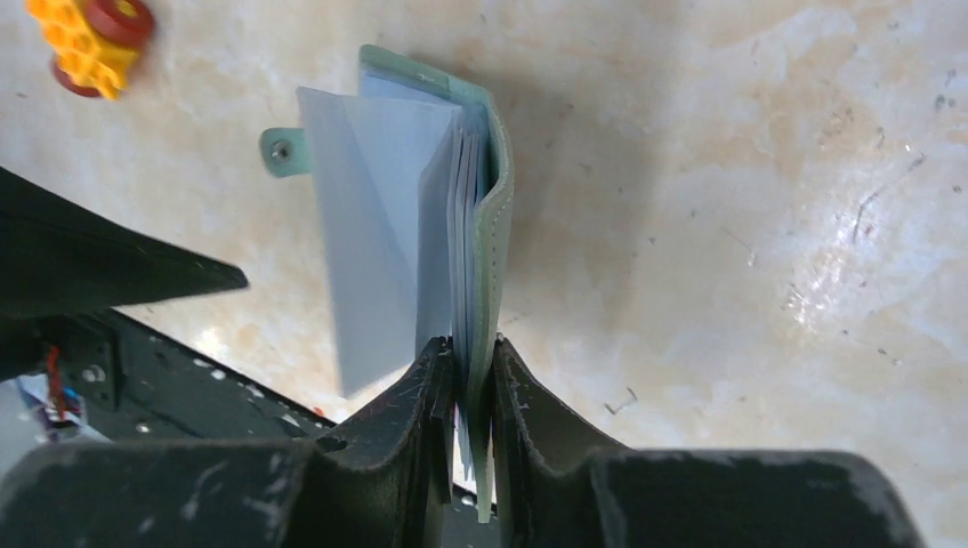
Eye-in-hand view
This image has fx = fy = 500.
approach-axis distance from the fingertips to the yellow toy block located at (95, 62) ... 17 centimetres
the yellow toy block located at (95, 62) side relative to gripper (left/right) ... left
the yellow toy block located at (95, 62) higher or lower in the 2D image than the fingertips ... higher
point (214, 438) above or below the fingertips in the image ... below
